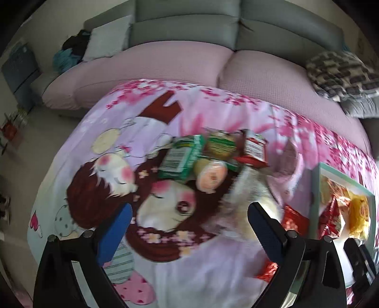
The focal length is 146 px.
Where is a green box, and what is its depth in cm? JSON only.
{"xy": [180, 156], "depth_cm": 19.8}
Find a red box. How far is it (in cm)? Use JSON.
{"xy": [255, 147], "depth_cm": 20.6}
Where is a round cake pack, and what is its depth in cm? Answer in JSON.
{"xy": [211, 175], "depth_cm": 19.3}
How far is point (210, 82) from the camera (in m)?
0.41
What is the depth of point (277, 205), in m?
0.18
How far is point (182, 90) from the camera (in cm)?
32.8
